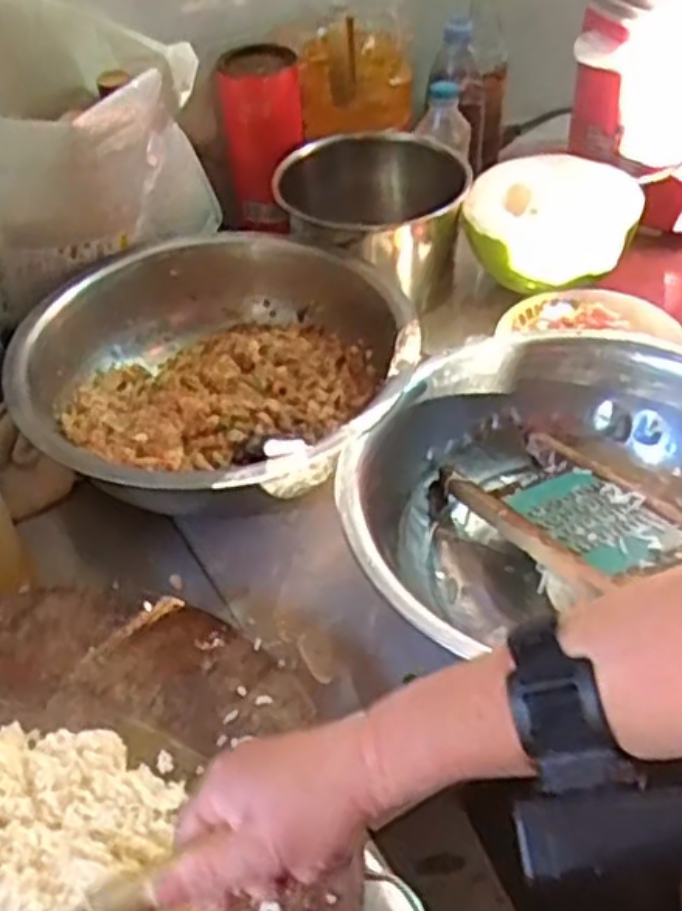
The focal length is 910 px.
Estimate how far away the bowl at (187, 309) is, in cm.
81.0
